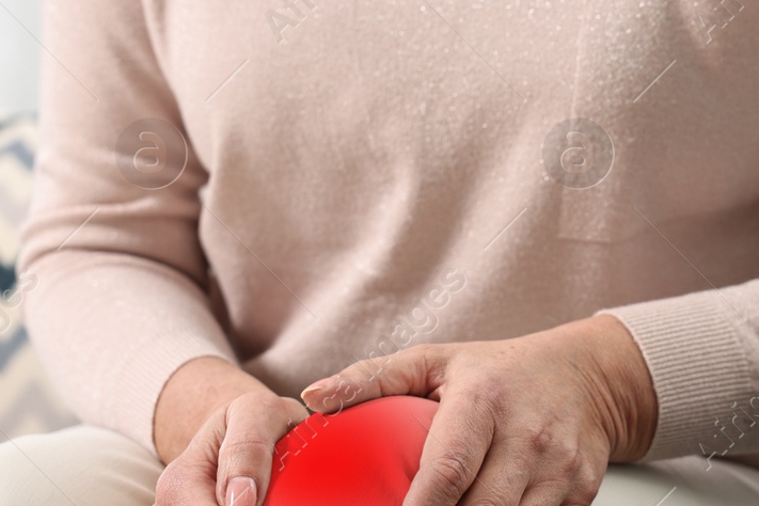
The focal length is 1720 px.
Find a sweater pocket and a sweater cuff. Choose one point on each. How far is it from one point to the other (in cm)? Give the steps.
Sweater pocket: at (685, 66), depth ≈ 76.5 cm
Sweater cuff: at (689, 365), depth ≈ 72.1 cm
Offset in the image plane ≈ 13.3 cm
Depth offset = 76.5 − 72.1 = 4.4 cm
Total distance = √(offset in the image plane² + depth offset²) = √(13.3² + 4.4²) = 14.0 cm
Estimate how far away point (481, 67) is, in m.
0.790
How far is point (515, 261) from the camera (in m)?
0.801
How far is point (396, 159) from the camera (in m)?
0.813
